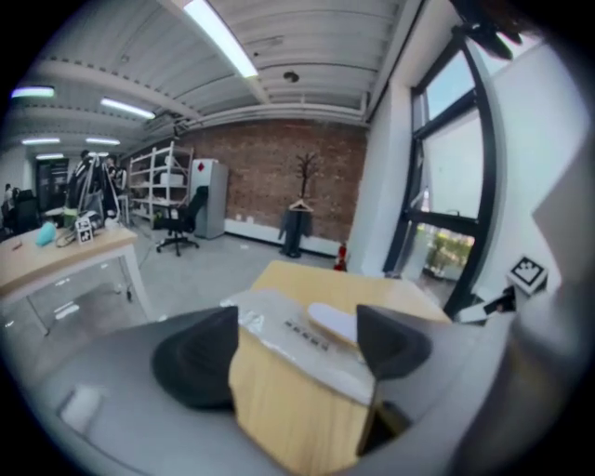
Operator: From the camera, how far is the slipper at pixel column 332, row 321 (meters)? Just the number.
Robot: 0.25
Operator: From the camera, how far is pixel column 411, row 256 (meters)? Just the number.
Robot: 1.25
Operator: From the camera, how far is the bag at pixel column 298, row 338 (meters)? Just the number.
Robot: 0.22
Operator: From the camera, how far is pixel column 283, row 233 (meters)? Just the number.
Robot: 2.41
